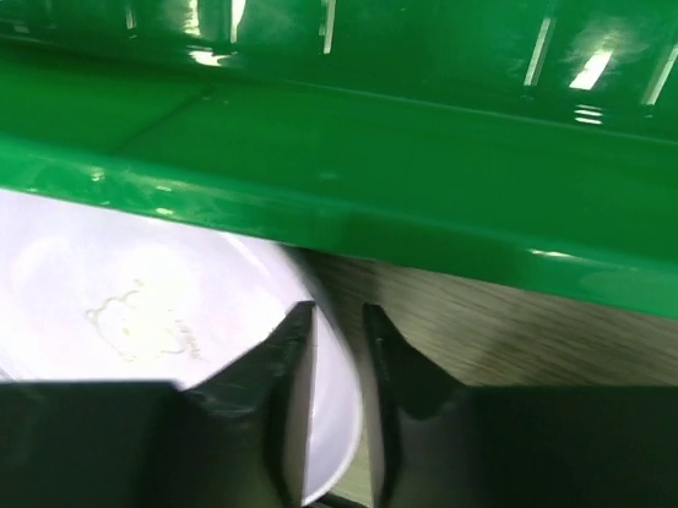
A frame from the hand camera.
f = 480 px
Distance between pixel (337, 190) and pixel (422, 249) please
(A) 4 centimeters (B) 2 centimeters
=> B
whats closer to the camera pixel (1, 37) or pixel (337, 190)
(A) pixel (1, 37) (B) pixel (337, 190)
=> B
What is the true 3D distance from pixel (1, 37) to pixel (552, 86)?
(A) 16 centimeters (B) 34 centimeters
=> A
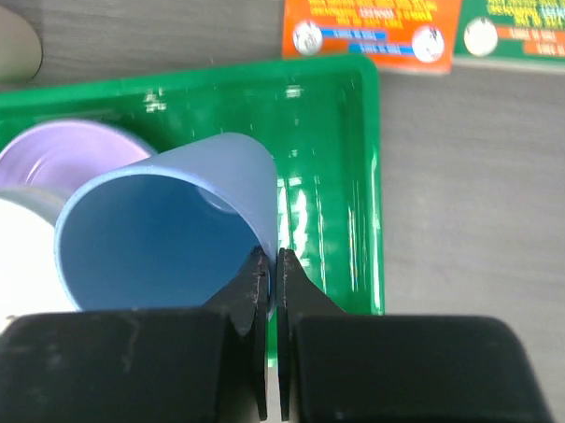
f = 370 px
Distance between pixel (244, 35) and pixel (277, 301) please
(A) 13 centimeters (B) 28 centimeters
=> B
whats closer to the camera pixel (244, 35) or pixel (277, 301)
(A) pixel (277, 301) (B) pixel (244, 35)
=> A
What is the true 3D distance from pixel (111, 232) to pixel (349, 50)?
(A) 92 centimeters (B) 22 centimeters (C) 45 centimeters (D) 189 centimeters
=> B
